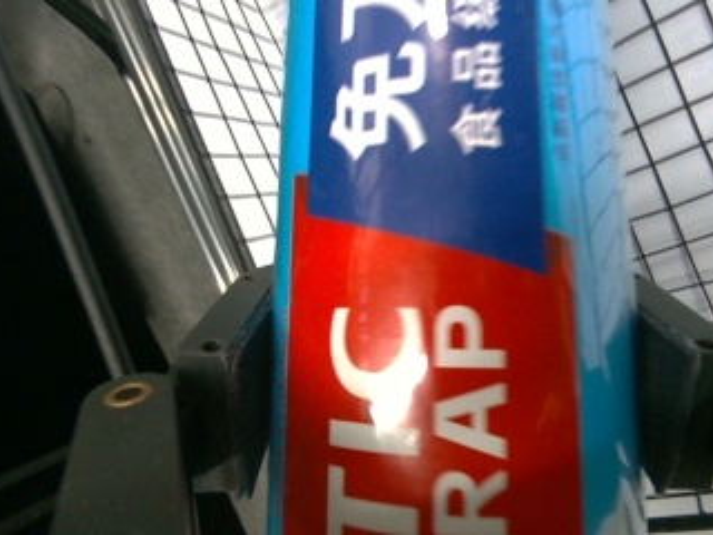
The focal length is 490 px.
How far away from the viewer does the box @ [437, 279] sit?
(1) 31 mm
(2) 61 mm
2

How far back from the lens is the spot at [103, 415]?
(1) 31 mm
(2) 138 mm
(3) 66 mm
3

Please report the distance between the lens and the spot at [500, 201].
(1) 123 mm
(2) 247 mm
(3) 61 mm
3

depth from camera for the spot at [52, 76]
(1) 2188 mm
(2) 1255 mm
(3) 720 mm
2

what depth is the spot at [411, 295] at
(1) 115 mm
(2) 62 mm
2

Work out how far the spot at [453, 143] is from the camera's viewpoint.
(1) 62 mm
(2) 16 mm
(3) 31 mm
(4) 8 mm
1

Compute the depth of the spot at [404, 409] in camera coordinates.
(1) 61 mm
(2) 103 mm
1

